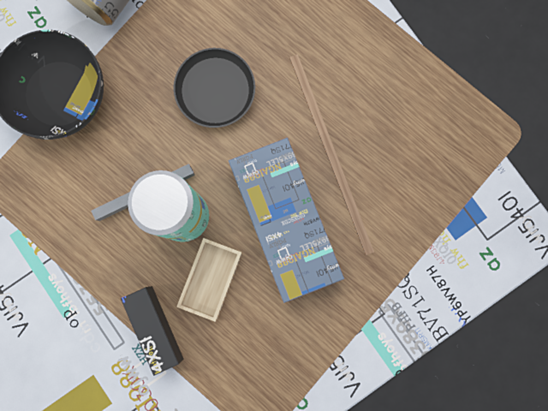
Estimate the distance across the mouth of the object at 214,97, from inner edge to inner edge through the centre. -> 81 mm
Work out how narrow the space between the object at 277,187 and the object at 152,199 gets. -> 37 mm
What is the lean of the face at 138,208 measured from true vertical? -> 90°
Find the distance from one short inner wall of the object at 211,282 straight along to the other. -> 66 mm
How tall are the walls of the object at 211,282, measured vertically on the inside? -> 13 mm
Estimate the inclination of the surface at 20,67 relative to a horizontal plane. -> 51°
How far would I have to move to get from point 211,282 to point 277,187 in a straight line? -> 120 mm
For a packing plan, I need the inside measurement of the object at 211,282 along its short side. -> 34 mm
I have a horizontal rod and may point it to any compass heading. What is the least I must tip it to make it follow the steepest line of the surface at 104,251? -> 0°
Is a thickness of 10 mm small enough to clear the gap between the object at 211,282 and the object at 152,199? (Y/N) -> N
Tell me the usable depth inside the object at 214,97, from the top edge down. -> 10 mm
